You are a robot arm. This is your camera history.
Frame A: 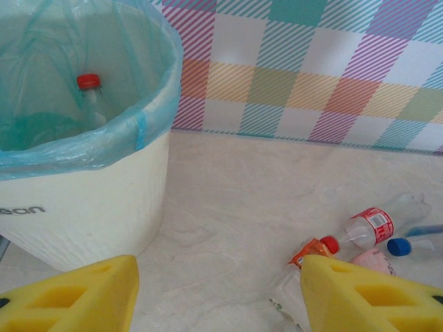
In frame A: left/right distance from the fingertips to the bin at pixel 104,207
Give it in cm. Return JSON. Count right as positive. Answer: {"right_cm": -10.9}
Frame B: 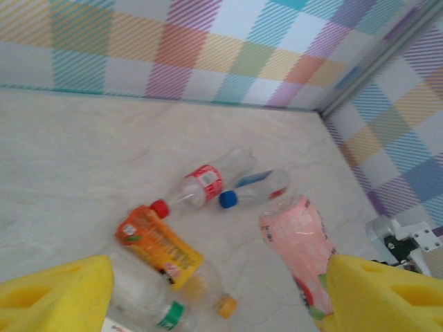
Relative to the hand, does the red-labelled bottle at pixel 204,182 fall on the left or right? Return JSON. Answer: {"value": "left"}
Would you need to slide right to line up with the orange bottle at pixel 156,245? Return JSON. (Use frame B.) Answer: {"value": false}
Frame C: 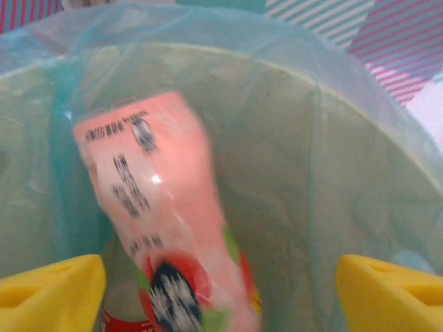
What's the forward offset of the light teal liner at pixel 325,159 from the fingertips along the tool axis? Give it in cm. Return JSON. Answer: {"value_cm": 9.6}
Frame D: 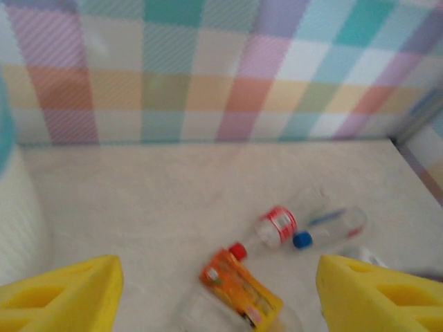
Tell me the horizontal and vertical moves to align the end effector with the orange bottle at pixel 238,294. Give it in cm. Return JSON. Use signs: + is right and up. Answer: {"right_cm": 3.1, "up_cm": -26.5}
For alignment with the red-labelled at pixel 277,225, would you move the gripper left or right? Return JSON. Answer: {"value": "right"}
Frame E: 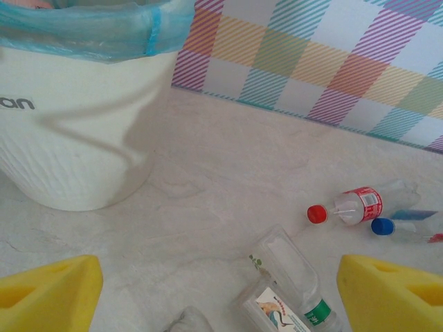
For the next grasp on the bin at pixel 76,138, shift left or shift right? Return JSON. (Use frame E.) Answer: {"value": "left"}
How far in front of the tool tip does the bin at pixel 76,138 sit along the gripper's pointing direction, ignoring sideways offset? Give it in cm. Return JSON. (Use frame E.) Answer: {"value_cm": 16.9}
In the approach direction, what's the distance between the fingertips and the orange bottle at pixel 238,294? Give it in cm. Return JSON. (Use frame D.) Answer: {"value_cm": 20.3}
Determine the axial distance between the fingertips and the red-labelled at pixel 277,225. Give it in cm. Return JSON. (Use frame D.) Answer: {"value_cm": 30.8}
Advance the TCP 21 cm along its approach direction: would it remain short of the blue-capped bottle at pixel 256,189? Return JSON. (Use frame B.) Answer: {"value": true}
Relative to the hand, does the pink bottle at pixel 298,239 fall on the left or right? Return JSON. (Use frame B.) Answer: {"value": "right"}
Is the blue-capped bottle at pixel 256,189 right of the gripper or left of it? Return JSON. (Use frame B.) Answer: {"value": "right"}
